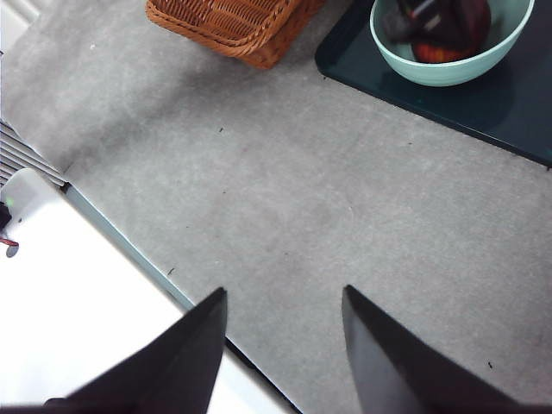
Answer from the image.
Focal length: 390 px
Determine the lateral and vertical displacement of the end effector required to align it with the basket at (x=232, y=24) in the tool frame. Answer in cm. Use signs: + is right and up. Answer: [-6.0, 10.5]
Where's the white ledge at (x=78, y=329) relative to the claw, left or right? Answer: left
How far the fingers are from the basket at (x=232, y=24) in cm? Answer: 42.3
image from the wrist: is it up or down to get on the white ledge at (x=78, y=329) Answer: down
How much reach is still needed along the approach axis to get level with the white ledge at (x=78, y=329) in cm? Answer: 21.0
